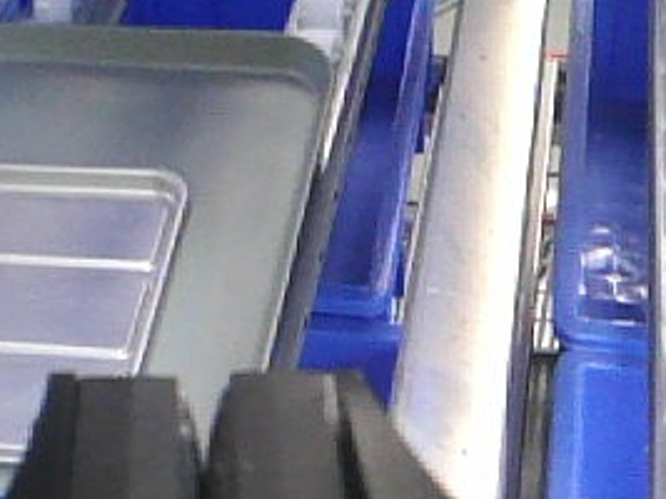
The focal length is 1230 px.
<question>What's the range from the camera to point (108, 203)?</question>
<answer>roughly 0.504 metres</answer>
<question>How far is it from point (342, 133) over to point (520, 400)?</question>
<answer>roughly 0.163 metres</answer>
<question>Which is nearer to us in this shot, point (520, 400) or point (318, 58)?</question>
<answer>point (520, 400)</answer>
